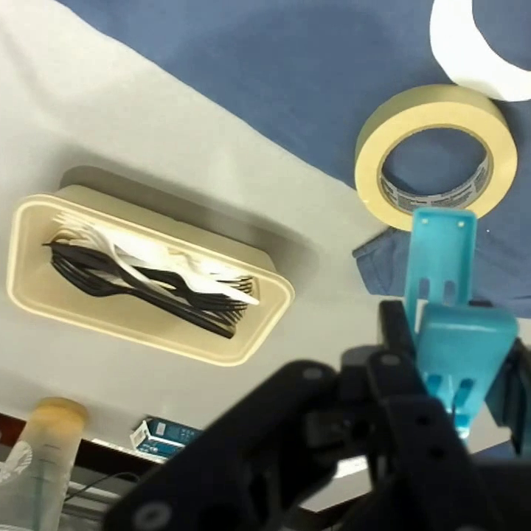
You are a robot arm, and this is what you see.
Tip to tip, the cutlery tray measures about 9 inches.
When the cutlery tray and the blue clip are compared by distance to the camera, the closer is the blue clip.
